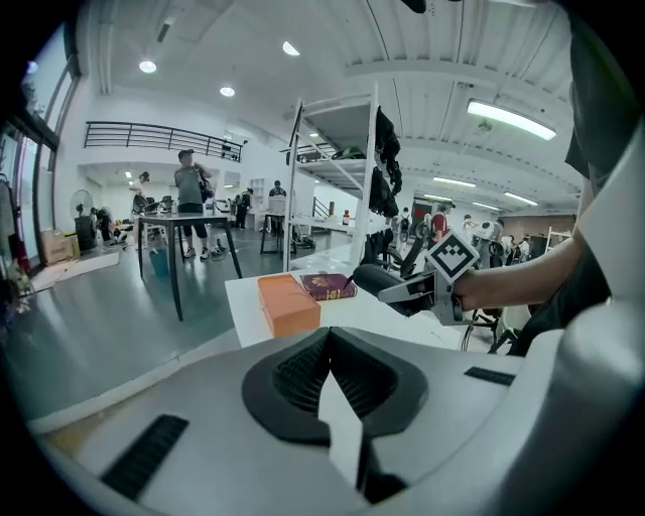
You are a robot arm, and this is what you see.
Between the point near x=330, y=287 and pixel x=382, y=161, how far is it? About 1156mm
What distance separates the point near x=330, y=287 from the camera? About 618mm
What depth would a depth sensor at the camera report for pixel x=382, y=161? About 1127mm
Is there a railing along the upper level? Yes, a dark one.
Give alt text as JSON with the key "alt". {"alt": "Fisheye view past a gripper toward a white table in a large, bright room with shelves and people in the background"}
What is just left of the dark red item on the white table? It is an orange box.
